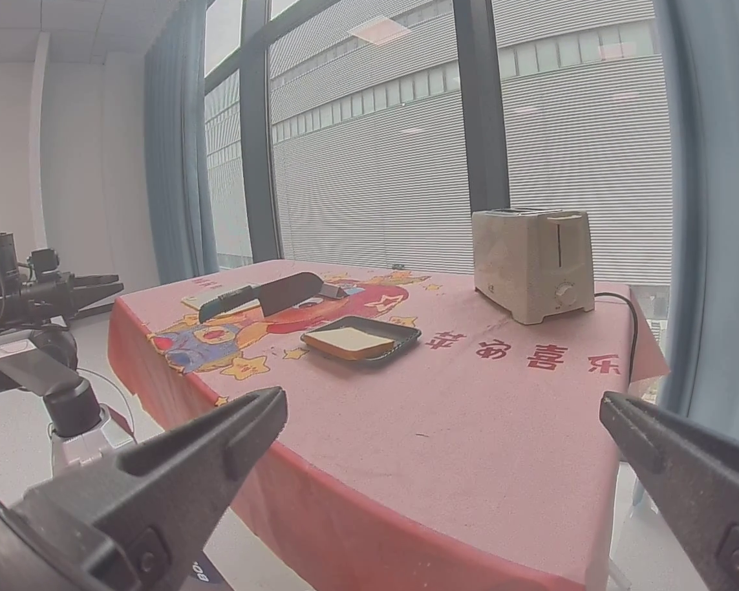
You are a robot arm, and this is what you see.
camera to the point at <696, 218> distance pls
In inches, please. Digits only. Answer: 19.1
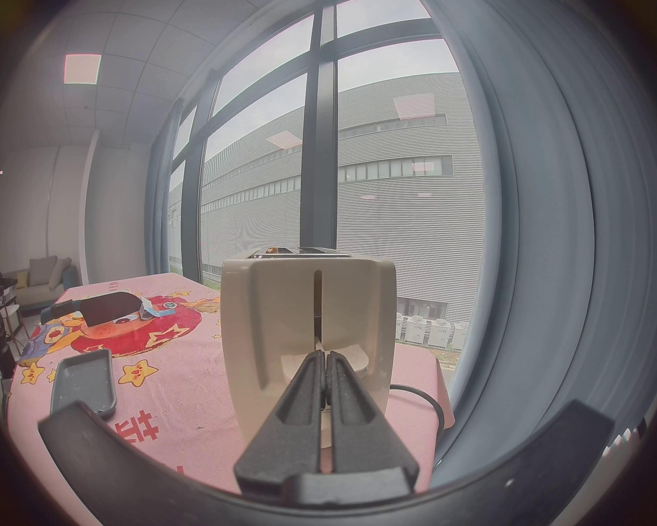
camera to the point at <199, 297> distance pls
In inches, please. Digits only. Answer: 18.8
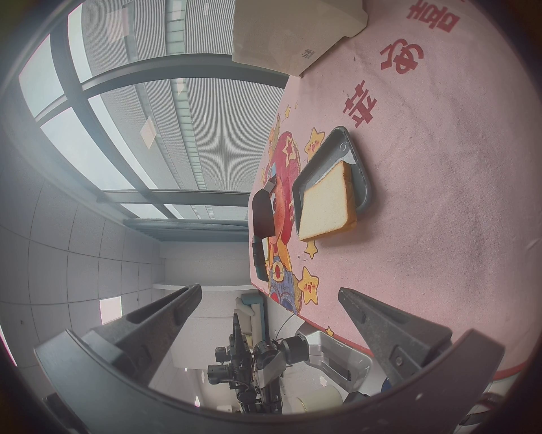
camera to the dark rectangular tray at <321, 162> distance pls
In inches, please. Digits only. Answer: 7.7
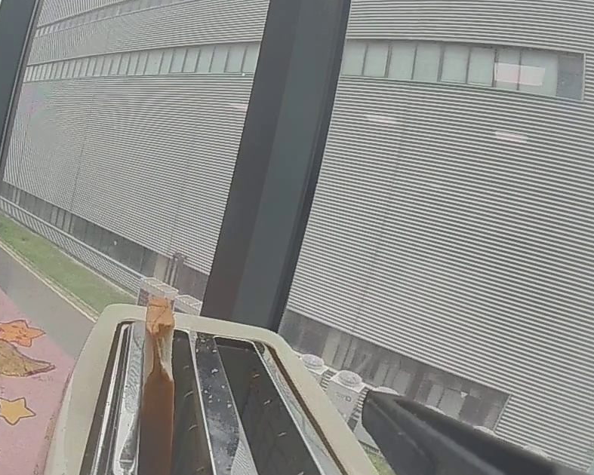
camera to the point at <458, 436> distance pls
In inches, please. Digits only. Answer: 3.2
